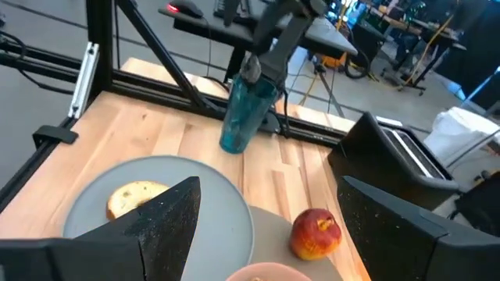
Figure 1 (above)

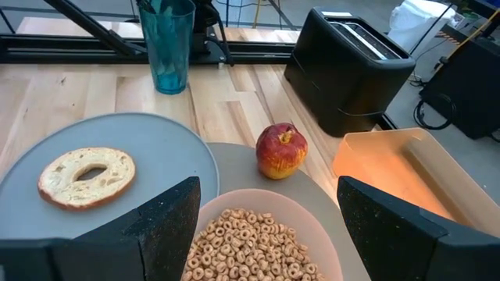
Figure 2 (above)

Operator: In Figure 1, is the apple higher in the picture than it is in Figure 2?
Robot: No
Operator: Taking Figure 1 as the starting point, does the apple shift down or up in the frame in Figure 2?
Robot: Up
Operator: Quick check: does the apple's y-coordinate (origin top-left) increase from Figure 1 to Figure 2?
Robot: No
